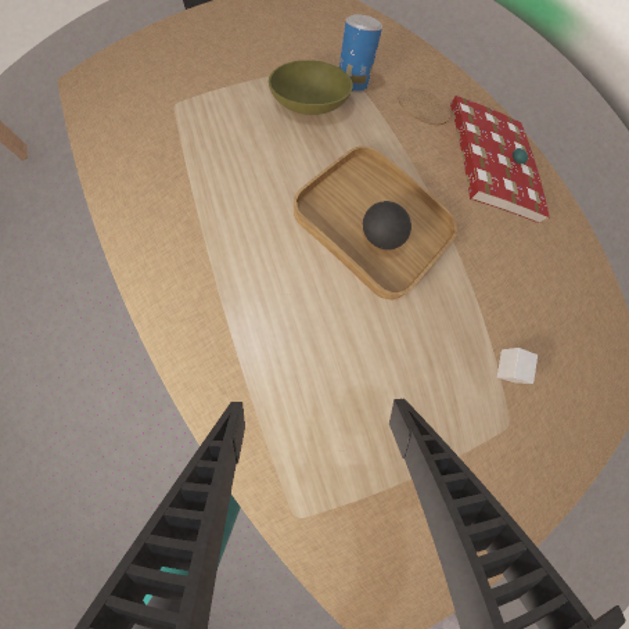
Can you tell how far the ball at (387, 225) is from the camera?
30.2 centimeters
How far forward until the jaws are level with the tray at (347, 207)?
30.2 centimeters
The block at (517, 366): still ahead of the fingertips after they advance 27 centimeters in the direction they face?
no
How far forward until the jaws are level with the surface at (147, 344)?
22.1 centimeters
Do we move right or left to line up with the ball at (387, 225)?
right
